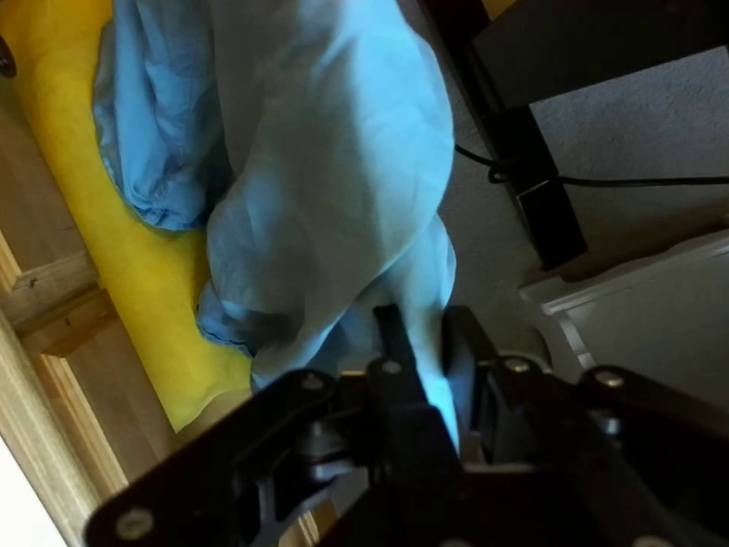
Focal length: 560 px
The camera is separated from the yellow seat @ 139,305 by 44.7 cm.
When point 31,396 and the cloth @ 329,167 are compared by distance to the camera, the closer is the cloth @ 329,167.
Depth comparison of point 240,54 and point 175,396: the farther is point 175,396.
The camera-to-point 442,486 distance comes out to 8.3 cm.
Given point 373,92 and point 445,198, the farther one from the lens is point 445,198.
